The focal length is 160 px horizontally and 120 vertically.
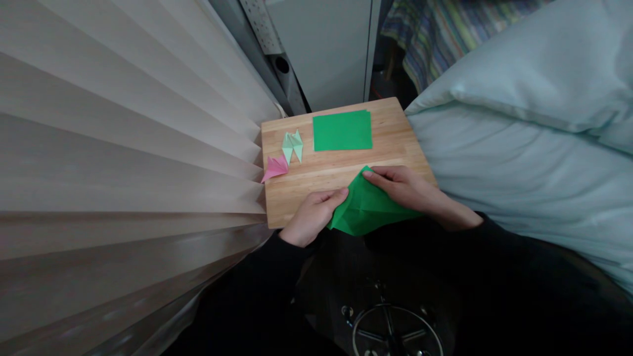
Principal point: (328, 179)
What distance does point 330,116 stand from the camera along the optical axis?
1.431 ft

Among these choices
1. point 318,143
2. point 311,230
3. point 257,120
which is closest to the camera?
point 311,230

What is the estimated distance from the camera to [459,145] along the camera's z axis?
12.86 inches

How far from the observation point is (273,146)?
0.434 meters

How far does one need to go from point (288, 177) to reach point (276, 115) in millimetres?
379

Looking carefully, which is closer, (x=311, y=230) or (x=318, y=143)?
(x=311, y=230)

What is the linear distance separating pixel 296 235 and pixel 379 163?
28.2 cm

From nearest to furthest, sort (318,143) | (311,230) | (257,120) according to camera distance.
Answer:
(311,230), (318,143), (257,120)

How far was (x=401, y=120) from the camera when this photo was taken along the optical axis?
405mm

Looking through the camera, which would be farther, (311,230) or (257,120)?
(257,120)

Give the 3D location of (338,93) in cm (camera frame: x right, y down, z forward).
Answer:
(4.1, -46.0, 62.9)

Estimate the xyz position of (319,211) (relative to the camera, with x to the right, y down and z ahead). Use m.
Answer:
(-0.012, 0.057, 0.214)

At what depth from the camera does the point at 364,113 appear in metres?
0.428

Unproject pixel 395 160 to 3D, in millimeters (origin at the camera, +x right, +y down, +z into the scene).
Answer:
(159, -61, 374)

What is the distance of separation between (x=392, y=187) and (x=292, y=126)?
37.5 cm

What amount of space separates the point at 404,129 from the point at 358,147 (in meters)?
0.130

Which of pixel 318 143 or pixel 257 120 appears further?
pixel 257 120

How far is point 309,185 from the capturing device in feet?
1.273

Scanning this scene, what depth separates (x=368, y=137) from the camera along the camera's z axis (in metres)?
0.402

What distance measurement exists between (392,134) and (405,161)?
103 mm

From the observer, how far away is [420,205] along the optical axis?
19.6 cm

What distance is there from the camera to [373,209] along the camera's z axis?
26.7 cm

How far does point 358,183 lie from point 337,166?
0.480 feet
